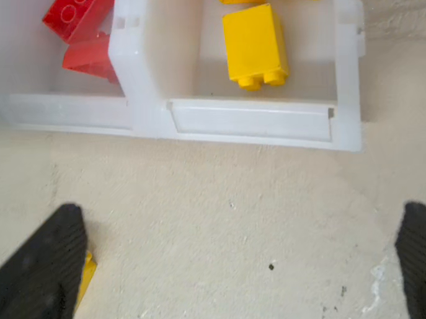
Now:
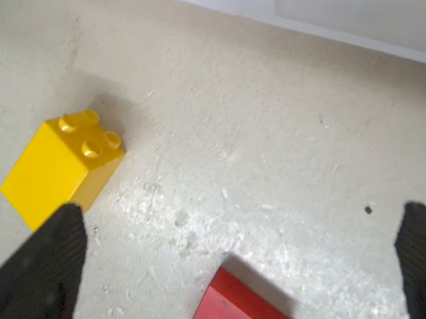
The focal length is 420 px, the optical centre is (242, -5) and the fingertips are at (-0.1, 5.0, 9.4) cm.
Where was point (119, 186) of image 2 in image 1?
[94, 295]
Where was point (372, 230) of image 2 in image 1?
[277, 282]
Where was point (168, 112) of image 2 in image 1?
[125, 224]
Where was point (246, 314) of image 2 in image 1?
out of view
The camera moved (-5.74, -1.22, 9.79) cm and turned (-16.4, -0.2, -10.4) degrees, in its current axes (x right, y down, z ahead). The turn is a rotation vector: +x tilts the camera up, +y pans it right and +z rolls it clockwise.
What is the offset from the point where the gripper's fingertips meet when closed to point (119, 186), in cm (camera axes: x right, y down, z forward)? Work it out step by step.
Same point in image 1: (94, 295)
Lens distortion: small, but non-square pixels can throw off triangulation
Depth by eye ≈ 21.4 cm
Right of the camera ≈ -6.3 cm
Down from the camera ≈ 9.2 cm
Offset = (right, down, depth) − fingertips = (-6.3, 9.2, 21.4) − (-0.1, 5.0, 9.4) = (-6.2, 4.2, 12.0) cm
Between the fingers? no
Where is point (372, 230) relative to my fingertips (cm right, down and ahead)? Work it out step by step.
Same point in image 1: (277, 282)
Lens distortion: small
Corrected for the turn = (277, 282) rotated by (16.4, 0.2, 10.4) degrees = (238, 133)
Shift in x = 238 − 372 = -134 px
Pixels from centre = 238 − 242 = -4 px
Depth = (focal length × move right − pixels from centre × move ahead) ÷ shift = (420 × (-5.74) − (-4) × 9.79) ÷ (-134) = (-2410.8 − (-39.16)) ÷ (-134) = -2371.64 ÷ (-134) = 17.7 cm
Right of the camera ≈ 5.5 cm
Down from the camera ≈ 9.3 cm
Offset = (right, down, depth) − fingertips = (5.5, 9.3, 17.7) − (-0.1, 5.0, 9.4) = (5.6, 4.3, 8.3) cm
Between the fingers? no
